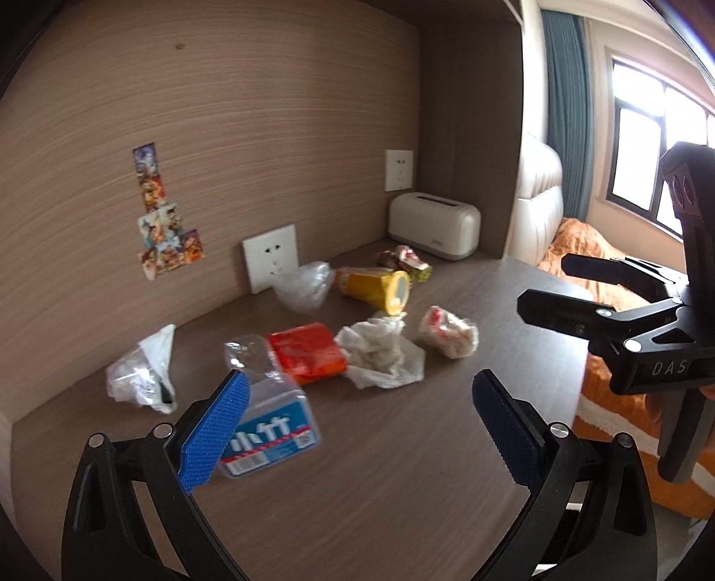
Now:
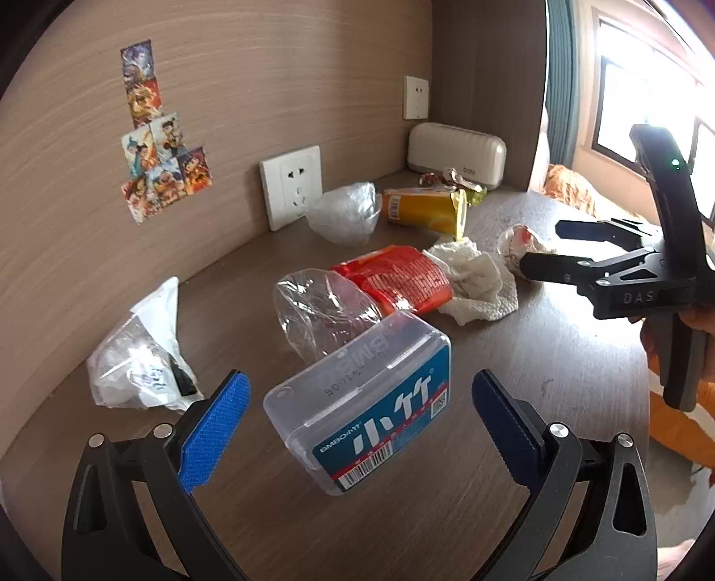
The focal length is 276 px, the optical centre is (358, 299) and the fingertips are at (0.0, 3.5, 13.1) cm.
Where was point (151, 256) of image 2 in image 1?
[159, 304]
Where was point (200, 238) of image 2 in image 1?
[195, 295]
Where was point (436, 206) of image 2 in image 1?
[372, 286]
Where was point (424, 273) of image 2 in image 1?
[323, 348]
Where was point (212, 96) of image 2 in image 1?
[204, 189]
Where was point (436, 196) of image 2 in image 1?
[374, 278]
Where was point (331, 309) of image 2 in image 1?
[262, 364]
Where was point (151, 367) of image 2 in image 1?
[147, 381]
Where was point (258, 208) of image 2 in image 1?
[242, 275]
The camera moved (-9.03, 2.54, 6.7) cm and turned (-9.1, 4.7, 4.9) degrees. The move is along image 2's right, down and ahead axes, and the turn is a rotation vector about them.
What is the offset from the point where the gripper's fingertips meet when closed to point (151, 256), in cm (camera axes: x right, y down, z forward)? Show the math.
In image 1: (159, 304)
Lens distortion: too large to triangulate
Estimated depth ≈ 20.0 cm
Right of the camera ≈ -19.1 cm
Down from the camera ≈ -4.0 cm
Offset = (right, down, depth) - fingertips = (-19.1, -4.0, 20.0) - (0.0, 3.5, 13.1) = (-19.1, -7.5, 6.9) cm
Between the fingers? no
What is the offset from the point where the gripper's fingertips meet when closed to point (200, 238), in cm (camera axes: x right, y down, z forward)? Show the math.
In image 1: (195, 295)
Lens distortion: too large to triangulate
Estimated depth ≈ 23.8 cm
Right of the camera ≈ -15.8 cm
Down from the camera ≈ -6.1 cm
Offset = (right, down, depth) - fingertips = (-15.8, -6.1, 23.8) - (0.0, 3.5, 13.1) = (-15.8, -9.6, 10.7) cm
Between the fingers? no
